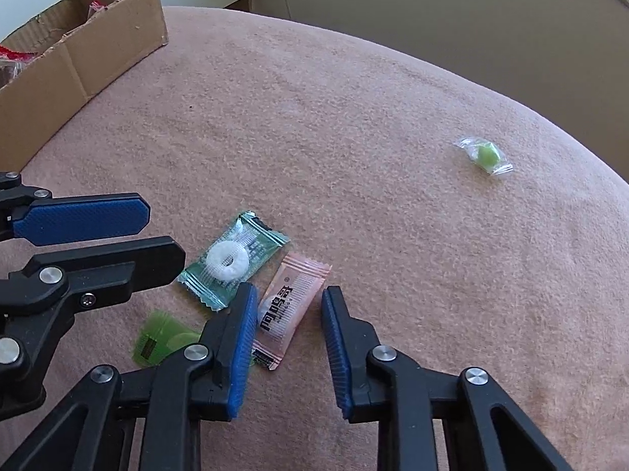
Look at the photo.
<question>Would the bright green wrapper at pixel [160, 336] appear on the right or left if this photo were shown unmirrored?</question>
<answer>left</answer>
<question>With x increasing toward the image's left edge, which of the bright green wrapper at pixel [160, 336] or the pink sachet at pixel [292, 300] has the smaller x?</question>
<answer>the pink sachet</answer>
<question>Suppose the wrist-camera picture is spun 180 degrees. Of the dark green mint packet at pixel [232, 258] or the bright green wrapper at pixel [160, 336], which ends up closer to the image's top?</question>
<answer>the bright green wrapper</answer>
